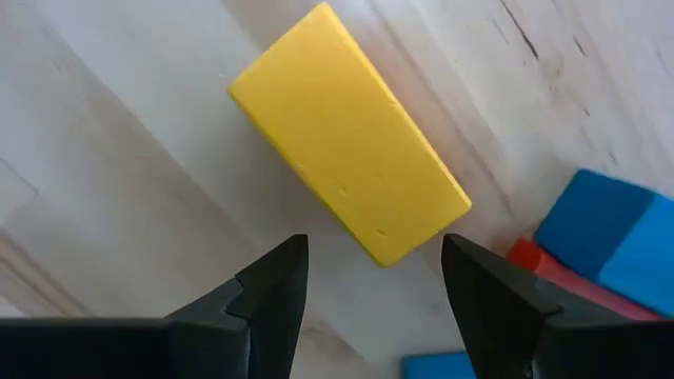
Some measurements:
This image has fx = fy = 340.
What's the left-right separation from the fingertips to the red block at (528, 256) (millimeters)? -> 51 millimeters to the right
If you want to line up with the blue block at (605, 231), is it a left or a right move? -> right
